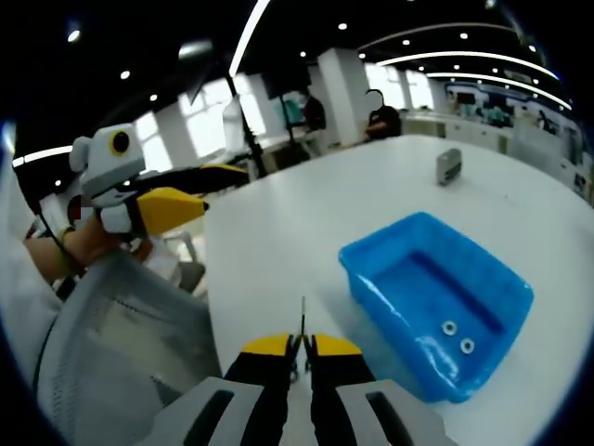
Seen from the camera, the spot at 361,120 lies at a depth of 326.6 cm.
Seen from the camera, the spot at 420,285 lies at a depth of 17.8 cm.
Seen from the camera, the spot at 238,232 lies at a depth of 39.2 cm.
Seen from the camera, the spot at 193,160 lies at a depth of 326.7 cm.
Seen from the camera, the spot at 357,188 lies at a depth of 42.8 cm.
